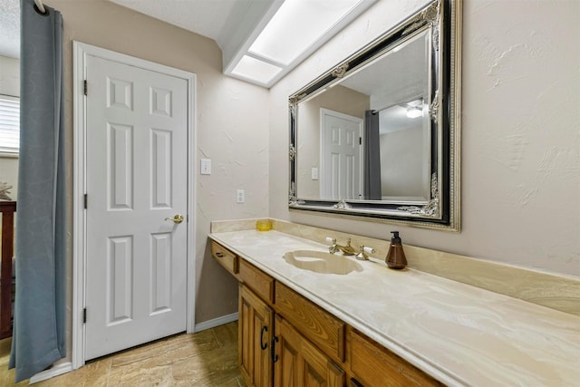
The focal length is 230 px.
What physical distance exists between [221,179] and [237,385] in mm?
1402

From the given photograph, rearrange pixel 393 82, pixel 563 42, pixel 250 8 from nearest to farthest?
pixel 563 42 → pixel 393 82 → pixel 250 8

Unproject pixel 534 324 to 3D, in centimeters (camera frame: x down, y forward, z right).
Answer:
(34, 60, 63)

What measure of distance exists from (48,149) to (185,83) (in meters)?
0.95

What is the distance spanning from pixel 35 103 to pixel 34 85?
0.10 meters

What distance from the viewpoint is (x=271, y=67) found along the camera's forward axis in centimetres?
188

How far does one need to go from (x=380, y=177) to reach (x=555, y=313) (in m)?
0.77

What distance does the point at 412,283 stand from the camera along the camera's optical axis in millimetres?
877

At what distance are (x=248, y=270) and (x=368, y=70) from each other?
124 centimetres

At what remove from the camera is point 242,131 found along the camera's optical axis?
6.80ft

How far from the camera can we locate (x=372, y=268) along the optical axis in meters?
1.05

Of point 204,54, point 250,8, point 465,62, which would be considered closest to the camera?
point 465,62

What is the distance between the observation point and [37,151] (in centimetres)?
131

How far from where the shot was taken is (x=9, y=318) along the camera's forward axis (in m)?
1.58

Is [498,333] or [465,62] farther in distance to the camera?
[465,62]

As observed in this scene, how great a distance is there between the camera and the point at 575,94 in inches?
25.8

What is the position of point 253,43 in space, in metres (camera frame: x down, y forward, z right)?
(-0.99, 1.55, -0.24)

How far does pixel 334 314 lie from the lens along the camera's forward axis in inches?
27.0

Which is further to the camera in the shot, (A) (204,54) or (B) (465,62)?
(A) (204,54)

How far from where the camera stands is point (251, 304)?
1205 mm

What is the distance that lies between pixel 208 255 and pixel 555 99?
206 cm

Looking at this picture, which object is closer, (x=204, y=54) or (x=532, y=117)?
(x=532, y=117)

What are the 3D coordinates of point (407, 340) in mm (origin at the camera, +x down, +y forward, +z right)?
(337, 539, 270)
